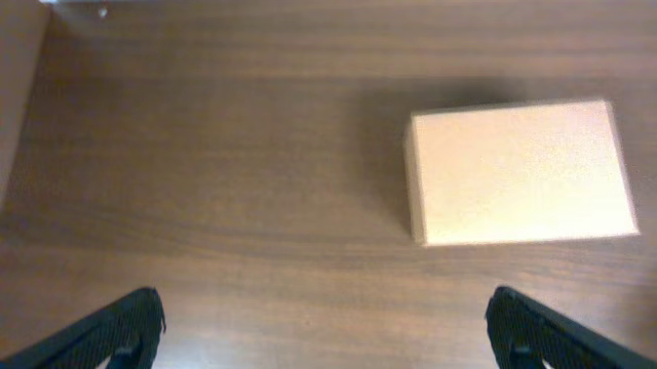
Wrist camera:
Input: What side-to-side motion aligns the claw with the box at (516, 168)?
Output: right: 0.184 metres
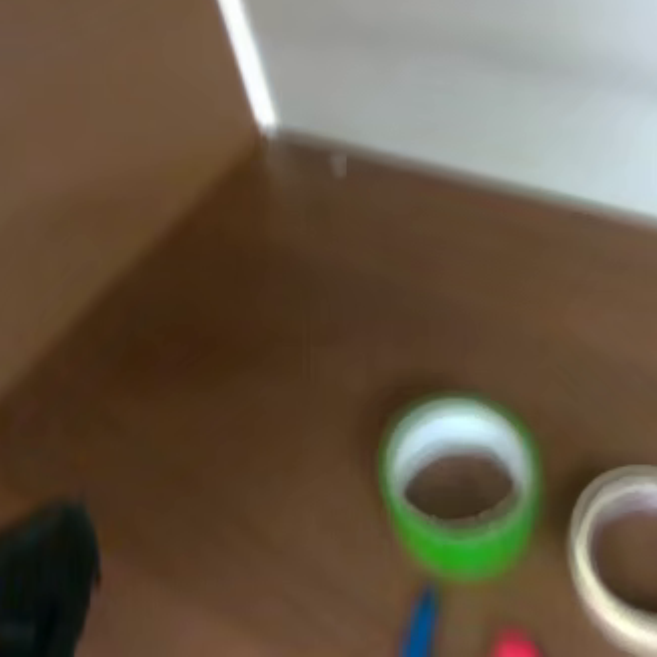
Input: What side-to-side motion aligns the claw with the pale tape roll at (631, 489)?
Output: right: 0.132 metres
